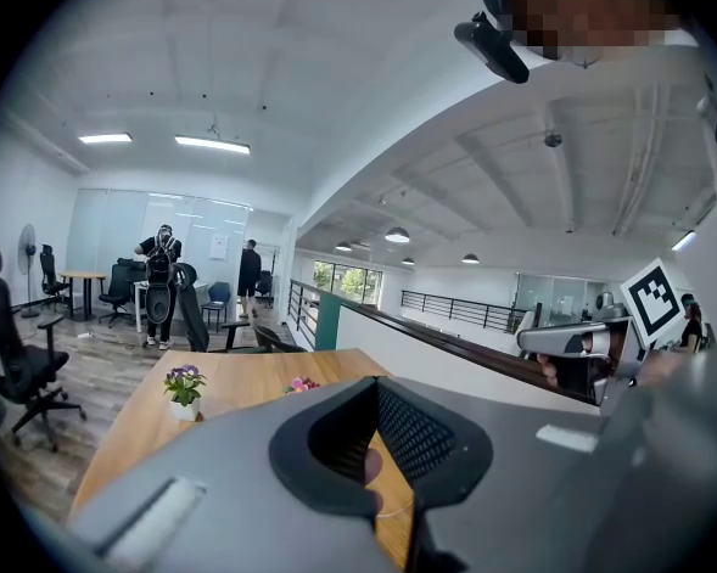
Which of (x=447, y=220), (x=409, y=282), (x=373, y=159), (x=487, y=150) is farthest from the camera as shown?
(x=409, y=282)

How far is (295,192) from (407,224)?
379.0 cm

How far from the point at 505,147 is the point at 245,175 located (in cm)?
471.4

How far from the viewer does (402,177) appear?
3.505m

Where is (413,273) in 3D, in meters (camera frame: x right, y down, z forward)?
(2.357, -0.586, 7.649)

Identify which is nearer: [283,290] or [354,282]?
[283,290]

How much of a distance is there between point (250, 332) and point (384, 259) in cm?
532.6

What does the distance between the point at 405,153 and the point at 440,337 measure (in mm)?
1245

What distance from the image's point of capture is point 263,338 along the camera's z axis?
136.9cm

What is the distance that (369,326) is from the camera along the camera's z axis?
3.335ft

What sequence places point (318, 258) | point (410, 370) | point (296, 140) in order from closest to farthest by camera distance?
point (410, 370) < point (296, 140) < point (318, 258)

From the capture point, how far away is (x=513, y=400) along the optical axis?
1.166 ft

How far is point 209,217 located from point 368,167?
10.809ft

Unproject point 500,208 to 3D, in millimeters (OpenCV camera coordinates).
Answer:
(3634, -2042, 3727)

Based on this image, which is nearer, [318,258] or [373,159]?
[373,159]

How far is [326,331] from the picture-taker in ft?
5.325

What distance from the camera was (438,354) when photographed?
1.977ft

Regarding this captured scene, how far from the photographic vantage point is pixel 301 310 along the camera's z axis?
3.192 m

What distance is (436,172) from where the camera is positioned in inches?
122.83

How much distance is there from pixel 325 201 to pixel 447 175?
2.645 metres

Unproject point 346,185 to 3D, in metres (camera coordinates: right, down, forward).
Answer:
(-0.138, -1.055, 1.778)

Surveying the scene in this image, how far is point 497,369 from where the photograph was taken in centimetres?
41.6

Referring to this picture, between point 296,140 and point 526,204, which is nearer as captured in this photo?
point 296,140
